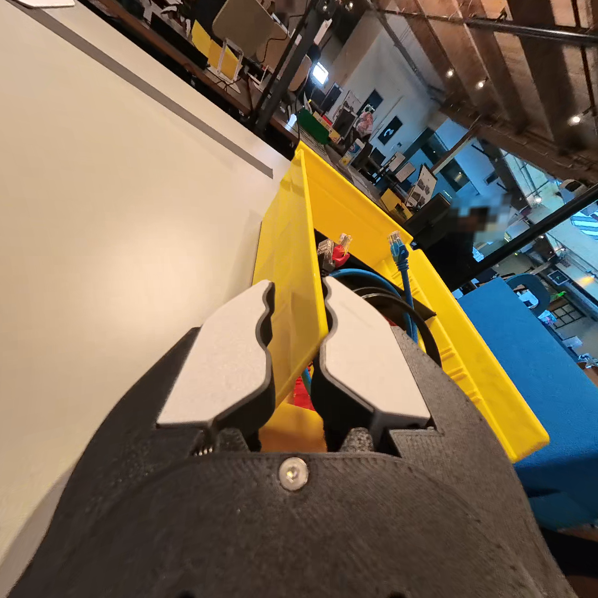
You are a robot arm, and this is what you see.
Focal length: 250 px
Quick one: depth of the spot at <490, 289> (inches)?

22.7

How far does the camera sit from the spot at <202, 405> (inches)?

2.6

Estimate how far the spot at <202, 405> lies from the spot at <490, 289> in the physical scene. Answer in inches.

27.2

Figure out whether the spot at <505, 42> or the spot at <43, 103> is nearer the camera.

spot at <43, 103>

